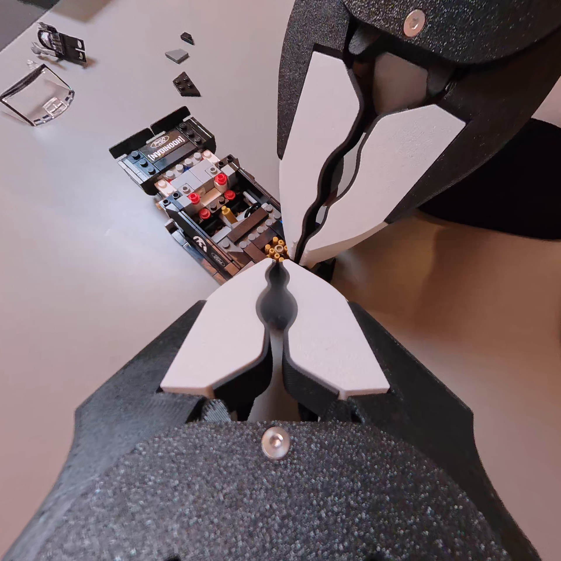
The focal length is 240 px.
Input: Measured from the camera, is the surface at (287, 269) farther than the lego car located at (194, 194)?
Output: no
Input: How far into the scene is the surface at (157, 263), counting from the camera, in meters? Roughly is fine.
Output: 0.17 meters
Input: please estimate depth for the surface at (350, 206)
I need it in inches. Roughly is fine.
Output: 4 inches
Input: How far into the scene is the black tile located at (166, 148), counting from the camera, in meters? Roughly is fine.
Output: 0.17 meters
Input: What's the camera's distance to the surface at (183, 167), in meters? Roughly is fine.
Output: 0.17 meters
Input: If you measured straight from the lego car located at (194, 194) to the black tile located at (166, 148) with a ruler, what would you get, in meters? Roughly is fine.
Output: 0.04 meters
